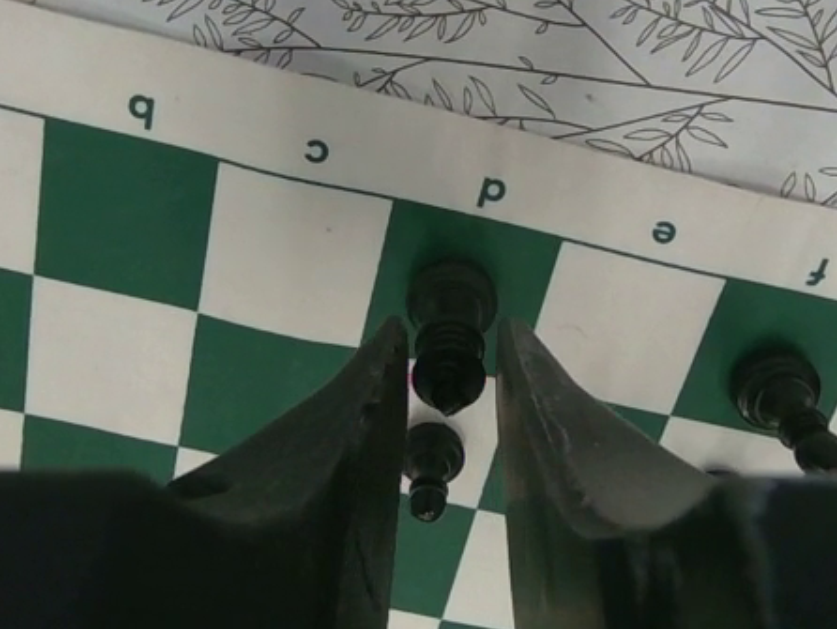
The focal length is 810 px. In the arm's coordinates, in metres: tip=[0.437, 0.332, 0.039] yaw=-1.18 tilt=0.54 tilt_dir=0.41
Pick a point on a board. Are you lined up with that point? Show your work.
Board: pixel (109, 222)
Going straight down, the gripper lands at: (454, 319)
Offset right in the image ≈ -0.075 m
Offset up in the image ≈ 0.012 m
Image right, in the arm's axes = (cos(yaw), sin(yaw)) = (cos(-1.18), sin(-1.18)) = (0.381, -0.925)
Image up, in the arm's axes = (-sin(yaw), cos(yaw)) = (0.925, 0.381)
Move = offset right × image right + offset up × image up = -0.075 × (0.381, -0.925) + 0.012 × (0.925, 0.381) = (-0.017, 0.074) m
Goal = tip + move = (0.437, 0.332) + (-0.017, 0.074) = (0.420, 0.406) m
Distance to move = √((-0.017)² + 0.074²) = 0.076 m
Lined up (within 0.02 m)? 0.076 ≥ 0.02, so no
